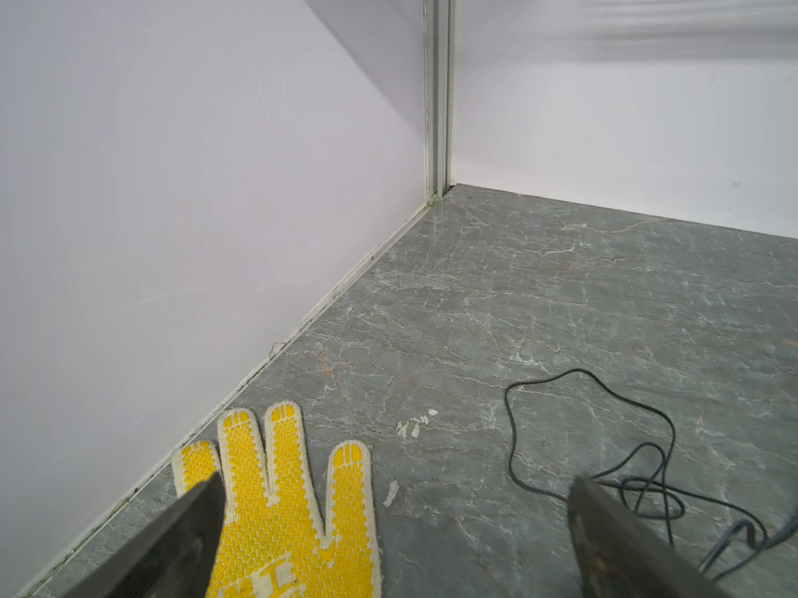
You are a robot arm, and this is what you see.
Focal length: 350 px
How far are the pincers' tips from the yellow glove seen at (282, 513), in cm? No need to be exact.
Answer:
18 centimetres.
